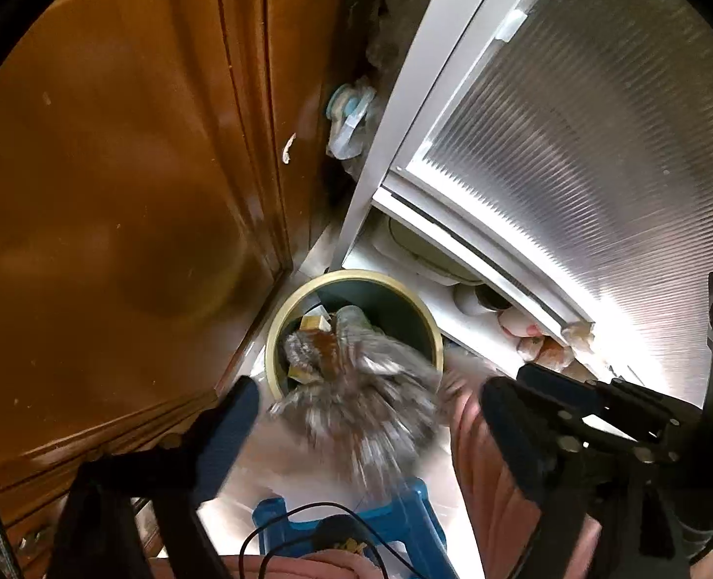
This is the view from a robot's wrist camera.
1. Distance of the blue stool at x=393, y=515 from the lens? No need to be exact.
around 44 cm
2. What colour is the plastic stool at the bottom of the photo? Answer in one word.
Blue
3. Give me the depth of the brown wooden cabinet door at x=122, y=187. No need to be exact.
around 8 cm
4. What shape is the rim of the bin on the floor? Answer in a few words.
Round, like a ring
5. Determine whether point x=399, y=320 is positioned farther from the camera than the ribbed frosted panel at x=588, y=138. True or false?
true
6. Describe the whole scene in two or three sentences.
The view looks down into a narrow corner between a brown wooden surface and a metal-framed cabinet with a ribbed translucent panel. A bin with some rubbish in it stands on the floor, and a blurred, crumpled, shiny item is in front of it between the dark gripper jaws. A blue plastic stool, black cables and some pink fabric are near the bottom.
